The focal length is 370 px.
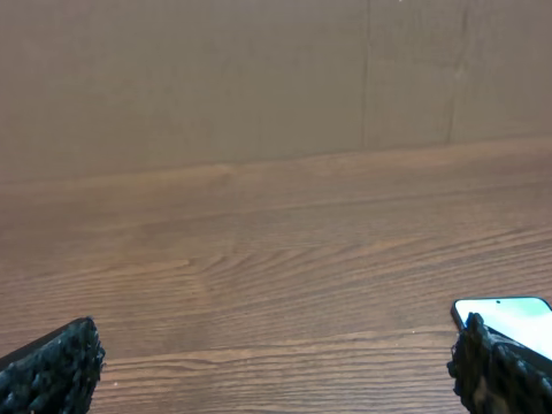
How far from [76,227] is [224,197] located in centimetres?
19.3

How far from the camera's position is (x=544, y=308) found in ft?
0.95

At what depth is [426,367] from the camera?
26.5cm

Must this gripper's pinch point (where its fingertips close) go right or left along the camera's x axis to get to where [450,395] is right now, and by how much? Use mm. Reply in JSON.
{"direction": "right", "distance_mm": 116}

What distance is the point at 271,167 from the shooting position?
23.26 inches

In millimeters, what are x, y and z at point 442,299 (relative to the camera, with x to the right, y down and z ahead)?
(145, 81, 321)

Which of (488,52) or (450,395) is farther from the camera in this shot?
(488,52)

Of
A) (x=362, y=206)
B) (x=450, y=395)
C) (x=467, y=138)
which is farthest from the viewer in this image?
(x=467, y=138)

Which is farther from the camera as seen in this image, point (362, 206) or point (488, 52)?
point (488, 52)

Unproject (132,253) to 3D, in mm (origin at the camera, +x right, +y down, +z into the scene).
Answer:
(-160, 52, 421)

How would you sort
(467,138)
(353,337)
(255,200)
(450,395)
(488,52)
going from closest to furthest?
(450,395) → (353,337) → (255,200) → (488,52) → (467,138)

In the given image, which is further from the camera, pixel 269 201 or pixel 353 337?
pixel 269 201

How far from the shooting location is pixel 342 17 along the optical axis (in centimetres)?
51.2

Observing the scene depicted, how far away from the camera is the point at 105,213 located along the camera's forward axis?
1.675ft

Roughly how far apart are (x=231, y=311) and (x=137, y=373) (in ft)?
0.29

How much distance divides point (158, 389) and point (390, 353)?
0.17m

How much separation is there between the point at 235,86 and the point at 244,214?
0.663 feet

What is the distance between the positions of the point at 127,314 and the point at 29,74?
406 mm

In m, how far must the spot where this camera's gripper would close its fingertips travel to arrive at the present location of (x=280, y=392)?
0.19

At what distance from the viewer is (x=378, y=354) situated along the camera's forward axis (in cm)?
27.8

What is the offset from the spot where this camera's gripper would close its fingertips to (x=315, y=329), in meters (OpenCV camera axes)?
(0.031, 0.066, 0.210)

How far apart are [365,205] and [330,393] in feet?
0.86

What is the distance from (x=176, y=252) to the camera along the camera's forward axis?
41.5 cm

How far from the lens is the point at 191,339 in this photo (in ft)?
1.01

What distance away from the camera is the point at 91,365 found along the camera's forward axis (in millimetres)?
92

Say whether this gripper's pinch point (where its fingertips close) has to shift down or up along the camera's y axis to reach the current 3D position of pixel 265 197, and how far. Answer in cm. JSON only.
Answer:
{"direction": "up", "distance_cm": 4.7}

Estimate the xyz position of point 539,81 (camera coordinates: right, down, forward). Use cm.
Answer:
(40.7, -19.4, 56.2)
